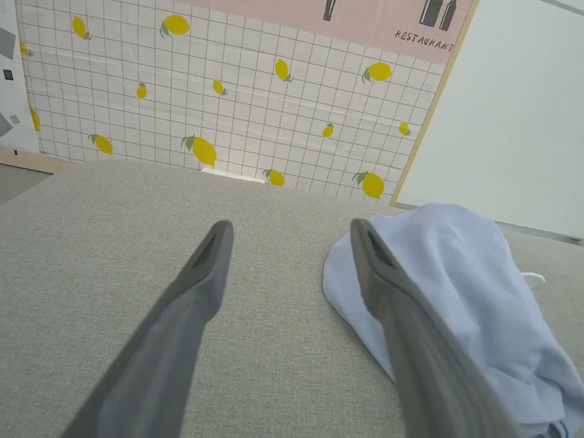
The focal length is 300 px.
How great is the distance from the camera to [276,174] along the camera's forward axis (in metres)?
1.015

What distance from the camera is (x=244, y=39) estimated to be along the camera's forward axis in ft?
2.626

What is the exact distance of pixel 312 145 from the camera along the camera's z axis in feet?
3.156

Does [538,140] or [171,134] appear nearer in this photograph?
[171,134]

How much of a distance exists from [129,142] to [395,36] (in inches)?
34.57

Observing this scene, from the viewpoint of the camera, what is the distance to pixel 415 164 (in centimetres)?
118.0

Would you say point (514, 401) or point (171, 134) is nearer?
point (514, 401)

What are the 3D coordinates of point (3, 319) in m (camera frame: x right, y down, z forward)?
(-0.225, 0.079, 0.214)

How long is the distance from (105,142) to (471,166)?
1362 millimetres

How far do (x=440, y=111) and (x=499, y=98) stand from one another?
0.213m

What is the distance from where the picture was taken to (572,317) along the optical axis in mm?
357

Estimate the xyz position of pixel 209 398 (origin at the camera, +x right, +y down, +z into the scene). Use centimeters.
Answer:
(-5.7, 12.4, 20.4)

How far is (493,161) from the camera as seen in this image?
1182 millimetres

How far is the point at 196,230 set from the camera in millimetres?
347

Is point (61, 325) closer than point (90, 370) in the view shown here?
No

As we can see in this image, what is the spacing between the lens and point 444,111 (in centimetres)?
107.5

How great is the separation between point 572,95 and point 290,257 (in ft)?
4.393
